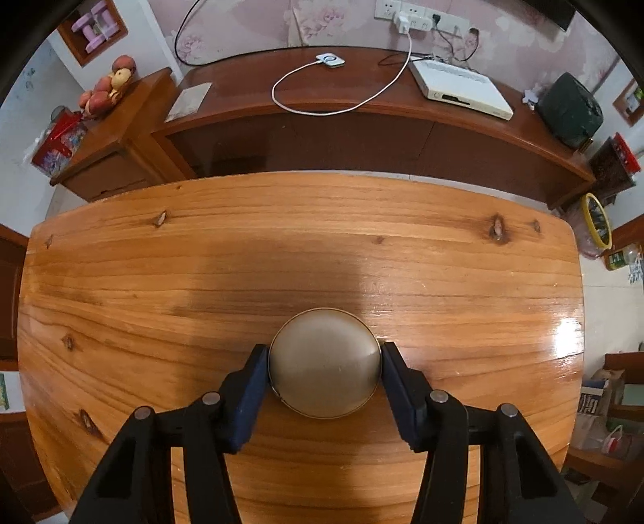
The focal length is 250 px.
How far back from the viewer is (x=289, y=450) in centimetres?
11.0

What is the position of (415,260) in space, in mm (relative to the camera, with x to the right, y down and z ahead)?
(48, -13, 128)

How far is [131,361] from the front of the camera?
0.388 ft

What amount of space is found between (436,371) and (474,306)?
4.3 cm

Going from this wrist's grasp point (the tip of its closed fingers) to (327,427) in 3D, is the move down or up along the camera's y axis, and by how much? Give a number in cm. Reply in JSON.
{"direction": "down", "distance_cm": 3.6}

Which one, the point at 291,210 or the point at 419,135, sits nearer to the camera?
the point at 291,210

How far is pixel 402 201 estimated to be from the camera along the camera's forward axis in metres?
0.135

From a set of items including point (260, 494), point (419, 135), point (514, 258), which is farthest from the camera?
point (419, 135)

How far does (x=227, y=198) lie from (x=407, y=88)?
693 mm

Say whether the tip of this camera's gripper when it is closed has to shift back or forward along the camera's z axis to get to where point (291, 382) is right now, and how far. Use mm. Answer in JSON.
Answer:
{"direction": "back", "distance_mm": 26}

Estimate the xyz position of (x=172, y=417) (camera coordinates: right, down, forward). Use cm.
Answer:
(-5.5, 4.7, 6.7)

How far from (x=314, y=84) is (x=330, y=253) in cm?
66.2

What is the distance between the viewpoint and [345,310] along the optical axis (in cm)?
12.4

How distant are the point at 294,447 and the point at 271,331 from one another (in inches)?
2.52

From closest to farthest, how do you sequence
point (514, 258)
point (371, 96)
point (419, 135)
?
point (514, 258) → point (371, 96) → point (419, 135)

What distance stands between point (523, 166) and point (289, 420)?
1.039m

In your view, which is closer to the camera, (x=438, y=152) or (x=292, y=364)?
(x=292, y=364)

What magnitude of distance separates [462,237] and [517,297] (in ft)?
0.179

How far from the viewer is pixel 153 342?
121 millimetres

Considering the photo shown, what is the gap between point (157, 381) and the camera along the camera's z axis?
11.6cm

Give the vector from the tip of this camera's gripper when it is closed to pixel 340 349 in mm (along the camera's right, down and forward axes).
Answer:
(5, -9, -25)

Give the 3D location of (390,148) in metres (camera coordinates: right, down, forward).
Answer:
(0.204, -0.429, 0.680)

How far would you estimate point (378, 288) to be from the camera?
12.6 cm

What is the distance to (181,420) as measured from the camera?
67mm

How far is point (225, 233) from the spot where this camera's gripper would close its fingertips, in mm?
88

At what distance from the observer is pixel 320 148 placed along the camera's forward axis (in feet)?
2.296

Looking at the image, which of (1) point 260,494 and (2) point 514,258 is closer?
(1) point 260,494
